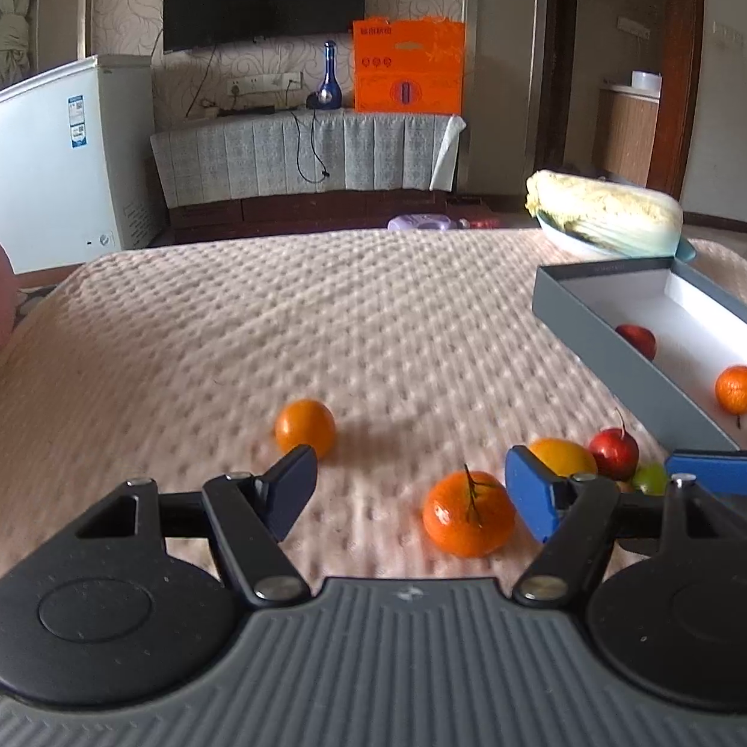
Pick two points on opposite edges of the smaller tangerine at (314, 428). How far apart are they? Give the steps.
Real size ≈ 3.3 cm
Edges: (274, 423), (337, 432)
Size in the image = √((337 - 274)² + (432 - 423)²) = 64 px
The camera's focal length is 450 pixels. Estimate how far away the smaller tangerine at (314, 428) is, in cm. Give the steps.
Distance = focal length × real size / size in the image = 450 × 3.3 / 64 = 23.2 cm
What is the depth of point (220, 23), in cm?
146.9
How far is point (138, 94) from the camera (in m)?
1.410
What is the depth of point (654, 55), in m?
2.777
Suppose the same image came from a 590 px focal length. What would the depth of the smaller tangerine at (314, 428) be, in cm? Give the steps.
Distance = focal length × real size / size in the image = 590 × 3.3 / 64 = 30.4 cm
